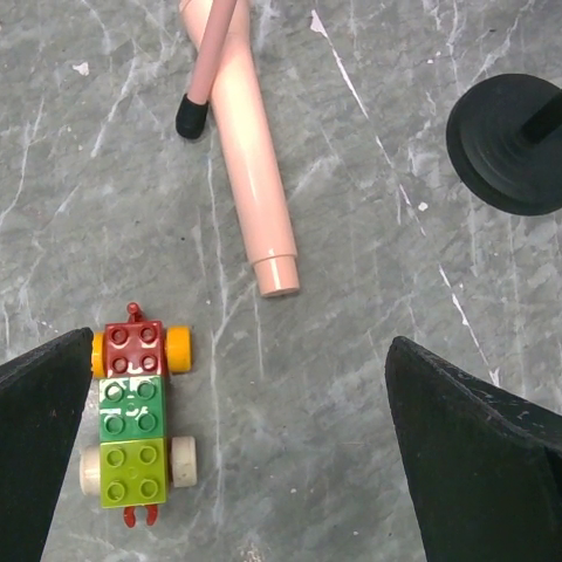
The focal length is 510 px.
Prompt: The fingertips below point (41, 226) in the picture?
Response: Yes.

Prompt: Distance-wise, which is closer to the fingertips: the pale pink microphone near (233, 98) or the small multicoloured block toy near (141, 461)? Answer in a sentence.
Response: From the fingertips, the nearer of the pale pink microphone near (233, 98) and the small multicoloured block toy is the small multicoloured block toy.

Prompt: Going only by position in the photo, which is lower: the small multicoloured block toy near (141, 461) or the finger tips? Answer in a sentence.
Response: In the photo, the small multicoloured block toy near (141, 461) appears lower than the finger tips.

